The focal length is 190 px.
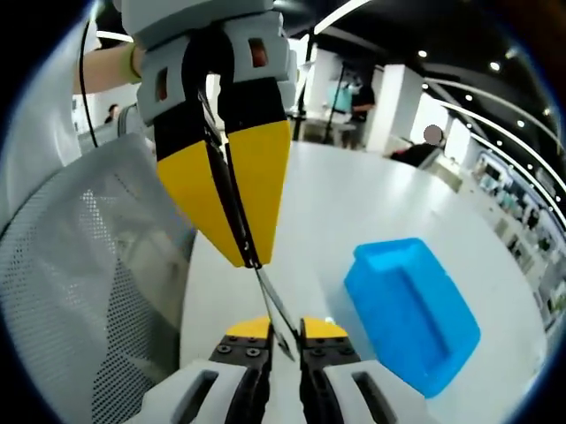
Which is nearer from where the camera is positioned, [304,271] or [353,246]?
[304,271]

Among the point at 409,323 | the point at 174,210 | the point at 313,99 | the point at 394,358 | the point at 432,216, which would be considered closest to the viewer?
the point at 394,358

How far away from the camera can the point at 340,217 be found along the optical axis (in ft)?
1.025

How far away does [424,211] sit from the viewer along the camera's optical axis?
40.4 centimetres

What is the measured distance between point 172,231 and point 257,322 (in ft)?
0.596

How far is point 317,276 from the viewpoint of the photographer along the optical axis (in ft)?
0.690

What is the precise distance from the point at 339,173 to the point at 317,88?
3.719 m

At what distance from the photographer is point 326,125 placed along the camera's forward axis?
1.676m

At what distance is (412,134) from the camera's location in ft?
10.263

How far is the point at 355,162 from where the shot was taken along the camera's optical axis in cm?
60.6

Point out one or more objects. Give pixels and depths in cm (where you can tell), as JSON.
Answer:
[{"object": "white table", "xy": [354, 203], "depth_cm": 36.0}, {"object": "tweezers", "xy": [279, 307]}]

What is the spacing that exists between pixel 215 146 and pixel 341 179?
429 mm

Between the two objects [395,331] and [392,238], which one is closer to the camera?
[395,331]

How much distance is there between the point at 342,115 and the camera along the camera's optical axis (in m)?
1.722

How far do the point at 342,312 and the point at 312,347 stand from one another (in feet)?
0.404

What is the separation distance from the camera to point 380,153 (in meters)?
3.174

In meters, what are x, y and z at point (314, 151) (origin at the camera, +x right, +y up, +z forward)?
(0.102, 0.259, 0.609)

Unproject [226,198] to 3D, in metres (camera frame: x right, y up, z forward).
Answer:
(-0.021, 0.010, 0.064)
